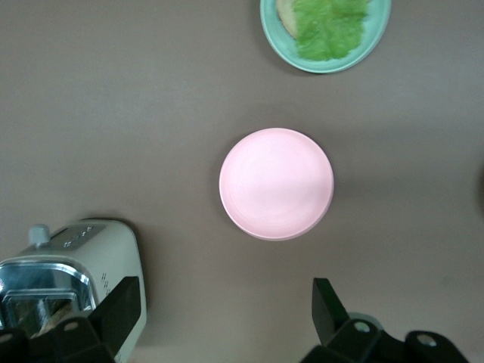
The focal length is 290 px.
Poking the toaster so it moves away from the image's vertical centre line: left or right side?
right
Is nudging the toaster to the left in the camera frame the way to close the gap between it and the gripper?
no
